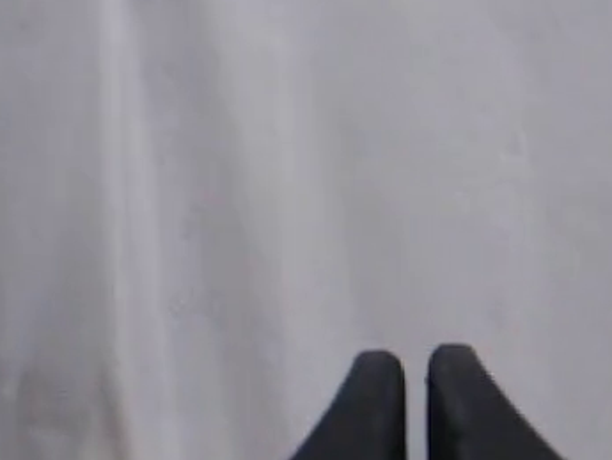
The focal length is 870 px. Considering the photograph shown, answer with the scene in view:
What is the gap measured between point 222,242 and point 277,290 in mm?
71

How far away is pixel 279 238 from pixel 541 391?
26.6cm

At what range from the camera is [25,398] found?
94.4 cm

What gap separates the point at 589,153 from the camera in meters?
0.67

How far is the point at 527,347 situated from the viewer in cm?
71.6

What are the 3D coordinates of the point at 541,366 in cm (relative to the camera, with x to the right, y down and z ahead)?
(19.5, 11.3, 71.3)

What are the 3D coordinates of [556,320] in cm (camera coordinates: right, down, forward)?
(20.4, 7.4, 70.3)

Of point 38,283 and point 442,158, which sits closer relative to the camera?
point 442,158

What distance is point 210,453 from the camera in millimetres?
864

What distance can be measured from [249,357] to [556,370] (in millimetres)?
285

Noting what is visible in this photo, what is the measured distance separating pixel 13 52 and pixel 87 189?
15.2 cm

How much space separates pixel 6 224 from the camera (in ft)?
2.98

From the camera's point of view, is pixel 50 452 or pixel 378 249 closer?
pixel 378 249

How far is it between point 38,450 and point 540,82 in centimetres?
63.6

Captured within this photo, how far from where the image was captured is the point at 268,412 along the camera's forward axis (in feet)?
2.71

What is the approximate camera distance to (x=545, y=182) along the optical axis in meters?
0.69

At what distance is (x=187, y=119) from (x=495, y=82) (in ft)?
0.97

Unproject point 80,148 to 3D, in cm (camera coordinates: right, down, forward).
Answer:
(-22.1, -8.1, 88.8)

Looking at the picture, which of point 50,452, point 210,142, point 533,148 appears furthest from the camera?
point 50,452

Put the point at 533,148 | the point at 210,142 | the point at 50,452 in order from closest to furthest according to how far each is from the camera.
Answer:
the point at 533,148 → the point at 210,142 → the point at 50,452

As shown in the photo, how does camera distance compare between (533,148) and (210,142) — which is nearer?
(533,148)

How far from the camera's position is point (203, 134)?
82.4 cm

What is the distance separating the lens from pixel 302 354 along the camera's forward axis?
80.3 cm
